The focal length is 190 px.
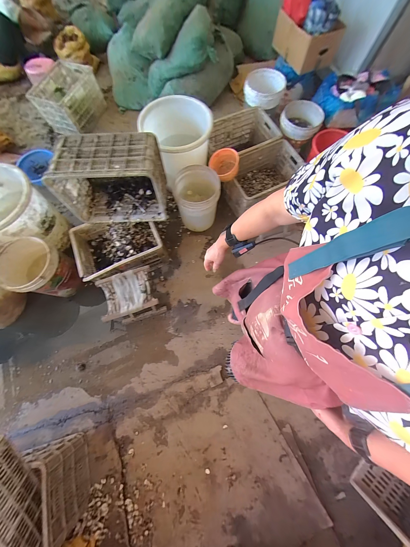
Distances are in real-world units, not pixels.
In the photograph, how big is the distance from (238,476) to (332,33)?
2.631m

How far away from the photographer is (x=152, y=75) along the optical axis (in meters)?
1.947

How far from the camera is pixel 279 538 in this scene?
103.7 cm

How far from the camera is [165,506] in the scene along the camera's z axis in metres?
1.070

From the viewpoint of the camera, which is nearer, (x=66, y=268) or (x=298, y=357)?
(x=298, y=357)

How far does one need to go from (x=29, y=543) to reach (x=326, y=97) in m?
2.832

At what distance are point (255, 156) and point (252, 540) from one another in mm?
2327

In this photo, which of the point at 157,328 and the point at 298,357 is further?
the point at 157,328

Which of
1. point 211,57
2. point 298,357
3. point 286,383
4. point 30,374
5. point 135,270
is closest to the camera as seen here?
point 298,357

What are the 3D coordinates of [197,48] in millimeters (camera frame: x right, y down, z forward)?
(-55, -1567, 1324)

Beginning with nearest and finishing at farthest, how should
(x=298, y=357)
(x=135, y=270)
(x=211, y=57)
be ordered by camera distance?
(x=298, y=357), (x=135, y=270), (x=211, y=57)

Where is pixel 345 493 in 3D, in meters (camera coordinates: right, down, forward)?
(0.809, 1.261, 1.092)

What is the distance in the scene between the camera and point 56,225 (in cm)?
139.0

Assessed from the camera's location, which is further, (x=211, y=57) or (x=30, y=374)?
(x=211, y=57)

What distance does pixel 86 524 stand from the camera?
1023 millimetres

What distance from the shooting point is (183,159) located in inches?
47.57

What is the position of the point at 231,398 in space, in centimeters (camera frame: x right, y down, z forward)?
(17.0, 79.3, 120.5)

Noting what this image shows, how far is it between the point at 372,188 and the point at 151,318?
1361 mm

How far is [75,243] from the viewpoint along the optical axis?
4.132 ft

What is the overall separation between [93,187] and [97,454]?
1.660m

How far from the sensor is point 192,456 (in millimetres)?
1135

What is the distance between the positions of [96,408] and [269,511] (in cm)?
116.4

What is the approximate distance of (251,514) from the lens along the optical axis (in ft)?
3.475
